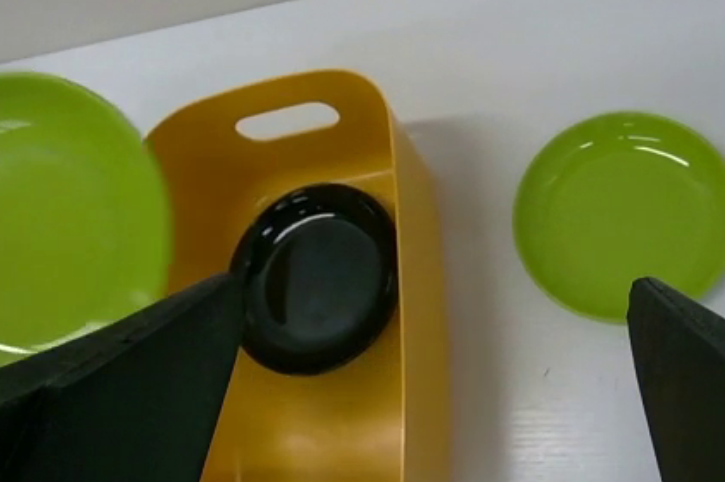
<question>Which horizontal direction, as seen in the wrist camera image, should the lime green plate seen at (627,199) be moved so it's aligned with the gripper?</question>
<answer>Left.</answer>
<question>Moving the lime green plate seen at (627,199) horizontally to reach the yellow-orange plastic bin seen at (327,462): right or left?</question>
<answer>Left.</answer>
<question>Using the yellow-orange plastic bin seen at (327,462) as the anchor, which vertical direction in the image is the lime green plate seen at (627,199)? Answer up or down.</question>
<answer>Up.</answer>
